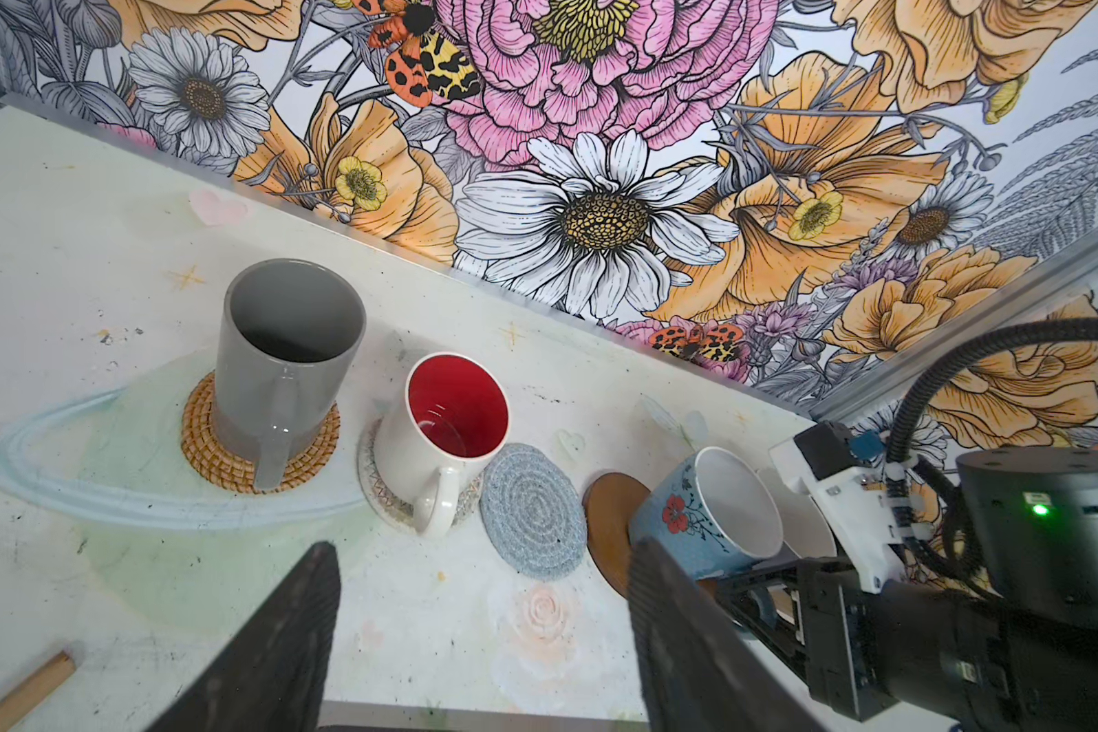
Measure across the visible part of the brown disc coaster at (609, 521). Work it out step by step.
Physical size ≈ 9.6 cm
Edge pixels: (599, 571), (621, 472)
Size in the image = √((621 − 599)² + (571 − 472)²) = 101 px
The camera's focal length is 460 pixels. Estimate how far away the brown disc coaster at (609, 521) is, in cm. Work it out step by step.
Distance = focal length × physical size / size in the image = 460 × 9.6 / 101 = 43.7 cm
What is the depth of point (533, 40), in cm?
43.6
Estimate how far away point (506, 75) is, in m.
0.46
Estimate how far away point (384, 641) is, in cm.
29.8
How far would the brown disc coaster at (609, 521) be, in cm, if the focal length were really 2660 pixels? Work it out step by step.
Distance = focal length × physical size / size in the image = 2660 × 9.6 / 101 = 252.8 cm
